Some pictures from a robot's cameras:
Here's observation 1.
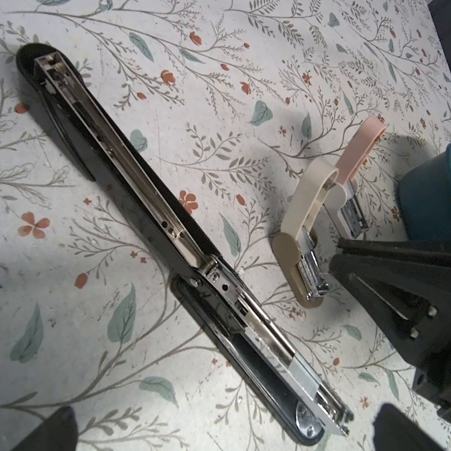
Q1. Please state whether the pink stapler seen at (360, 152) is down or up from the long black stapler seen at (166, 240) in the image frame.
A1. up

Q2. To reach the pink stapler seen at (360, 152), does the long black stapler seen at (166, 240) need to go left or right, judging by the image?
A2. right

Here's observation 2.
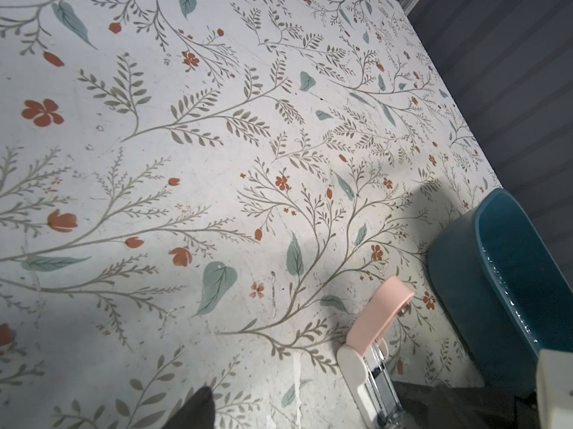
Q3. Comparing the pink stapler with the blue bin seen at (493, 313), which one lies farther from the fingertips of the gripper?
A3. the blue bin

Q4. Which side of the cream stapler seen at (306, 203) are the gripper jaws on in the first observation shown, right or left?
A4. left

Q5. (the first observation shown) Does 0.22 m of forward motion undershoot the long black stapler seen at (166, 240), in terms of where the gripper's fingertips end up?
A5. nope

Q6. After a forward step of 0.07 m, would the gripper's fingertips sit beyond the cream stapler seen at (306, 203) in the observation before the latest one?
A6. nope

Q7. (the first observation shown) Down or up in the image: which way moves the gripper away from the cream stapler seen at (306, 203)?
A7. down

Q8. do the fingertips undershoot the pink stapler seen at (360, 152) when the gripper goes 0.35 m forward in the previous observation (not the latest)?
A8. nope

